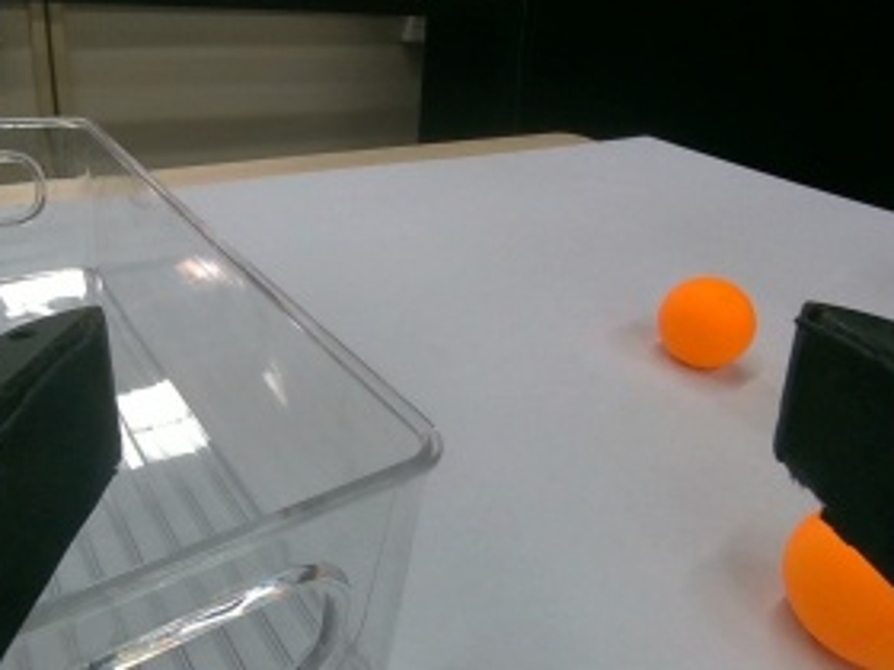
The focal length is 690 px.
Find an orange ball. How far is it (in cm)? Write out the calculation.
Pixel: (707, 314)
Endpoints: (672, 356), (740, 288)
Size in pixels = √((740 - 672)² + (356 - 288)²) = 96 px
Physical size ≈ 4.0 cm
Depth = focal length × physical size / size in pixels = 690 × 4.0 / 96 = 28.8 cm
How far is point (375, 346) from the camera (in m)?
0.292
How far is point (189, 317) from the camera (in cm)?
22.2
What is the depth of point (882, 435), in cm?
6.5
